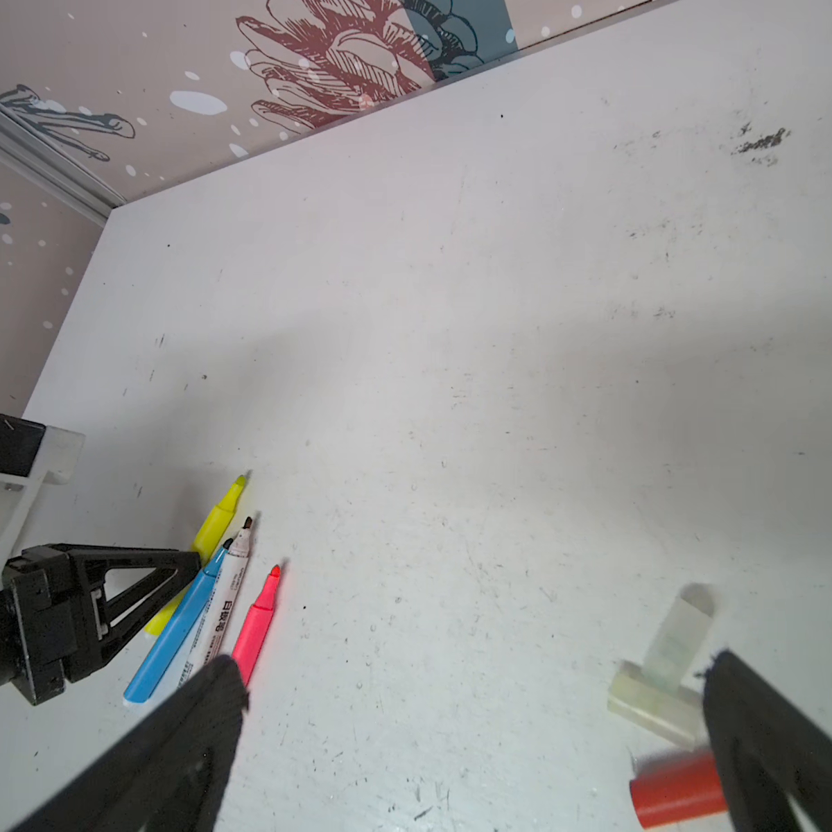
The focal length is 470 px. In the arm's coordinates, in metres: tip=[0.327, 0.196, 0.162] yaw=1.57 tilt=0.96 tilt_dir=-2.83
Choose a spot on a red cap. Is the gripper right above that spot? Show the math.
Red cap: pixel (677, 789)
Going straight down, the gripper lands at: (602, 658)
Error right in the image ~ 0.026 m
Error up in the image ~ -0.043 m
Image right, in the arm's axes = (cos(yaw), sin(yaw)) = (cos(1.57), sin(1.57)) = (0.001, 1.000)
Image up, in the arm's axes = (-sin(yaw), cos(yaw)) = (-1.000, 0.001)
Move = error right * image right + error up * image up = 0.026 * (0.001, 1.000) + (-0.043) * (-1.000, 0.001) = (0.043, 0.026) m
Target = tip + move = (0.327, 0.196) + (0.043, 0.026) = (0.370, 0.222) m
Length of the move = sqrt(0.043**2 + 0.026**2) = 0.050 m
Lined up (within 0.02 m)? 0.050 >= 0.02, so no
